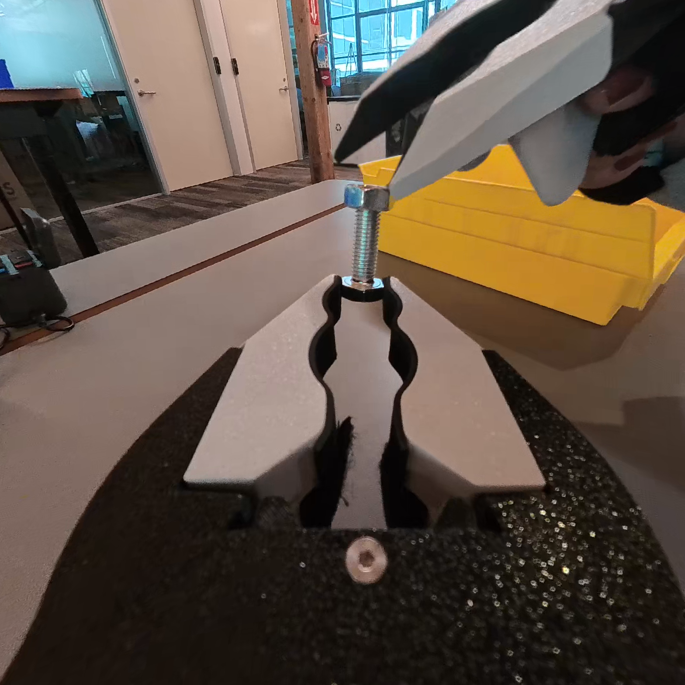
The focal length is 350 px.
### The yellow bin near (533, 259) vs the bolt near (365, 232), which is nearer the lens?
The bolt, by the look of it.

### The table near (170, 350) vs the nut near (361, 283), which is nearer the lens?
The nut, by the look of it.

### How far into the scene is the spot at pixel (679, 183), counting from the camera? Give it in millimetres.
I'd say 146 mm.

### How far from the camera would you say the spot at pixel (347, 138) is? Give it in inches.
It's about 5.2 in away.

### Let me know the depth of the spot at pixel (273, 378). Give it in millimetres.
The depth is 87 mm.

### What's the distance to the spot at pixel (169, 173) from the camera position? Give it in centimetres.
367.9 cm or so.

